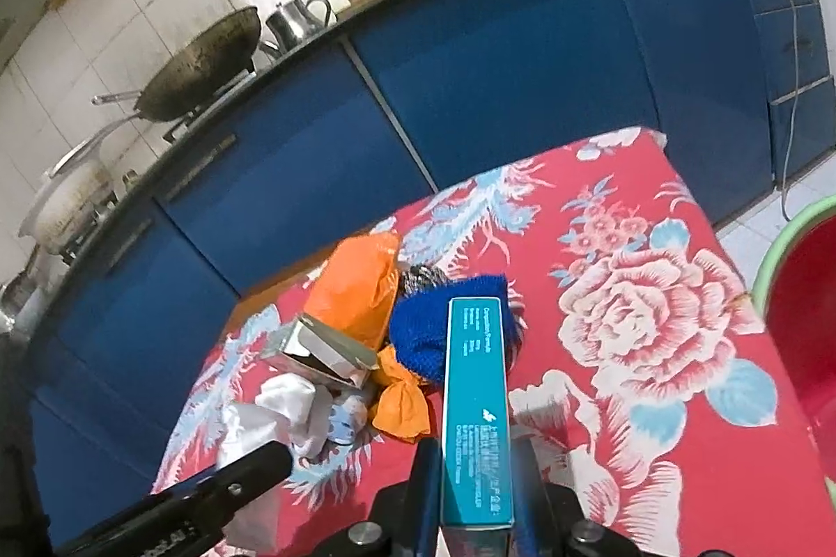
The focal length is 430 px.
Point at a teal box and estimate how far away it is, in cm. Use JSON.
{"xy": [476, 417], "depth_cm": 11.9}
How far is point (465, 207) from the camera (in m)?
0.402
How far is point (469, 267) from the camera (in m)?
0.332
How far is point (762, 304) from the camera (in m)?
0.223
